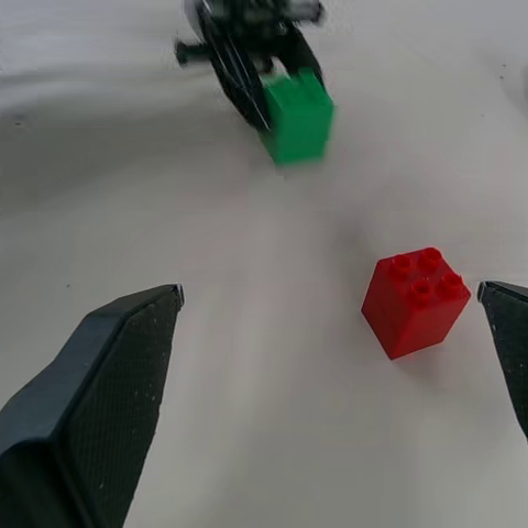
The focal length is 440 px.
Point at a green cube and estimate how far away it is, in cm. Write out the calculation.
Position in the image: (300, 105)
Opposite edges: (293, 162), (302, 71)
Span in pixels = √((302 − 293)² + (162 − 71)²) = 91 px
True span ≈ 5.6 cm
Depth = focal length × true span / span in pixels = 440 × 5.6 / 91 = 27.1 cm
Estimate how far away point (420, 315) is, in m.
0.18
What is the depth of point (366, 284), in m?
0.23
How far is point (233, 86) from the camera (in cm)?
26.5
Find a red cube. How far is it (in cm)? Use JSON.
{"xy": [418, 296], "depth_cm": 17.6}
